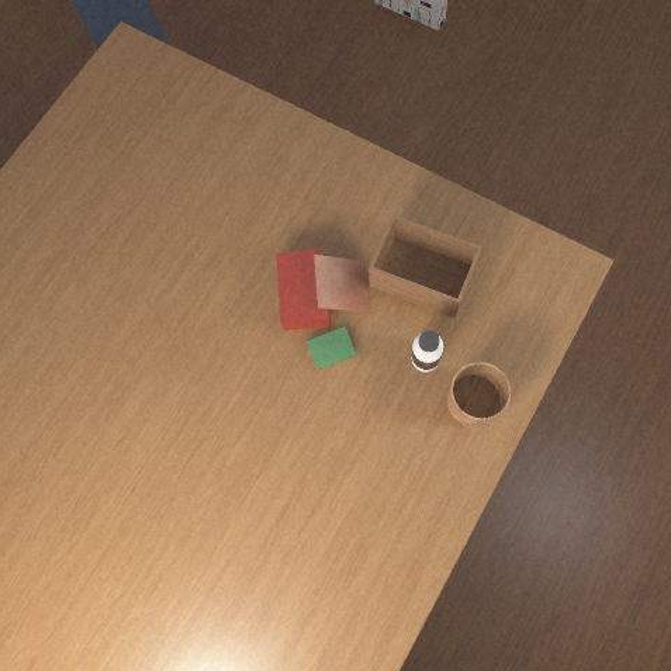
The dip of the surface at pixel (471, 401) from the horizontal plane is 0 degrees.
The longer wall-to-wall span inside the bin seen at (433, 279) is 139 millimetres.
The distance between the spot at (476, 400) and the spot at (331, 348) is 242 millimetres.
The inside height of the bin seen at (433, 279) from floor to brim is 69 millimetres.
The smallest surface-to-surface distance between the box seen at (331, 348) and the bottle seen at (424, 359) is 88 millimetres.
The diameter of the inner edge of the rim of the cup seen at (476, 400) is 80 millimetres.
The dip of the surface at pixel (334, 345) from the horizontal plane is 0 degrees.
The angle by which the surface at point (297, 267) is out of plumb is 90 degrees.
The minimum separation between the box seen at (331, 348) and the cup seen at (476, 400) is 156 millimetres.
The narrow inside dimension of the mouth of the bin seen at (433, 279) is 89 millimetres.
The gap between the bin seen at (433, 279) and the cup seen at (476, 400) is 94 millimetres.
